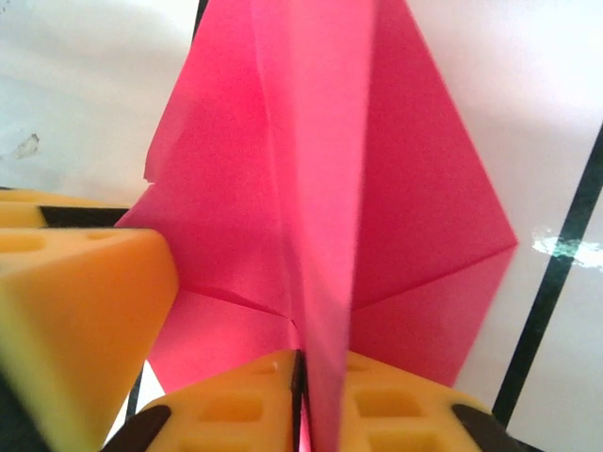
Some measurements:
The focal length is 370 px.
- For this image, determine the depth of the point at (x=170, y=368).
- It's about 10.8 cm away.
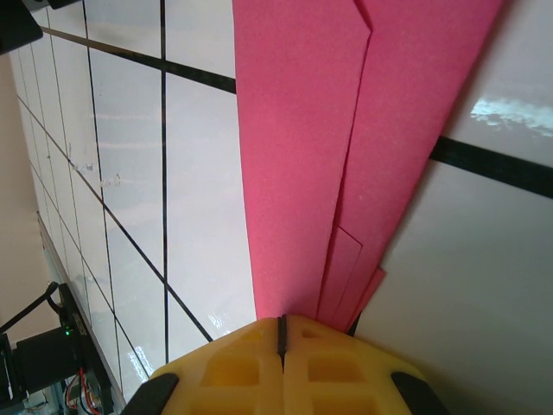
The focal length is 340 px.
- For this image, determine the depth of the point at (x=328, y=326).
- It's about 8.3 cm away.
